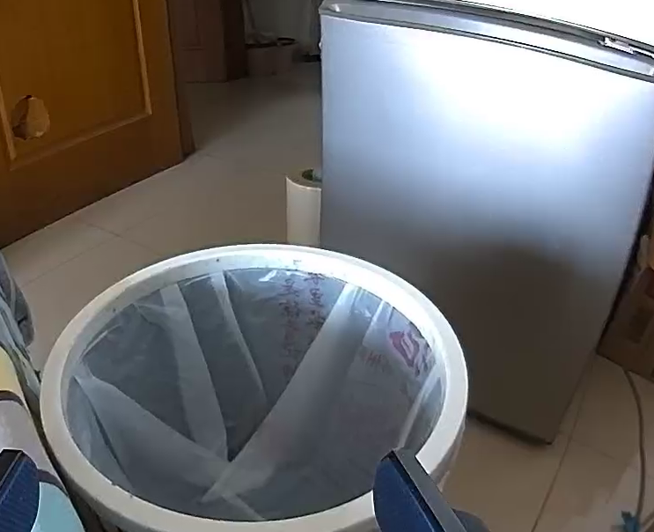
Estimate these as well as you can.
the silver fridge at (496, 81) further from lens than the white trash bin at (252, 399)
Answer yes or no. Yes.
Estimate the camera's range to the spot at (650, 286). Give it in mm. I'd estimate 898 mm.
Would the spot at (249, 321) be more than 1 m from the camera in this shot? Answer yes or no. No.
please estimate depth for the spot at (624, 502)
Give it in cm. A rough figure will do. The camera is 73 cm from the spot at (624, 502).
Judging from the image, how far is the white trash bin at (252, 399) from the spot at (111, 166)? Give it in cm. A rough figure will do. Looks like 132 cm.
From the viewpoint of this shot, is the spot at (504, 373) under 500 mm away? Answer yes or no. No.
